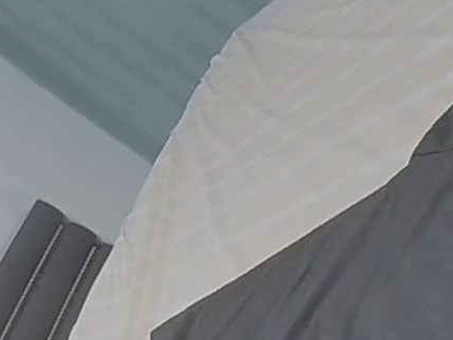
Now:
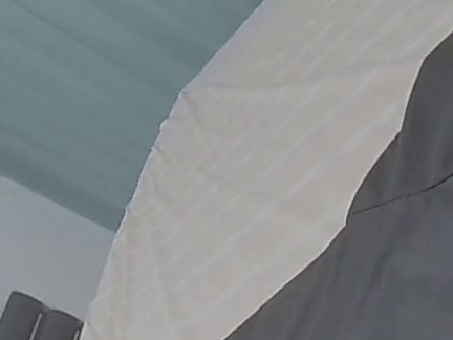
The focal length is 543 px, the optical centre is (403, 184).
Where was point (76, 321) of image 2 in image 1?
[95, 237]
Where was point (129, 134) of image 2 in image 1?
[173, 65]
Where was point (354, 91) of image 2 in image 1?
[421, 53]
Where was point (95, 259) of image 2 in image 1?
[132, 178]
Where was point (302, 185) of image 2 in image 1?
[363, 128]
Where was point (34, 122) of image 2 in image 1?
[82, 40]
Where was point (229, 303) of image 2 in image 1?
[281, 224]
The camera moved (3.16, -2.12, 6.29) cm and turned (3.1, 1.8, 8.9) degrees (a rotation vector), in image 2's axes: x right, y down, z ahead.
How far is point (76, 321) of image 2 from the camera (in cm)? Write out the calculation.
Same point in image 1: (95, 237)
Lens distortion: too large to triangulate
Depth ≈ 213.6 cm
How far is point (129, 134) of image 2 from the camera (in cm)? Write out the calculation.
Same point in image 1: (173, 65)
Lens distortion: too large to triangulate
Depth ≈ 207.0 cm
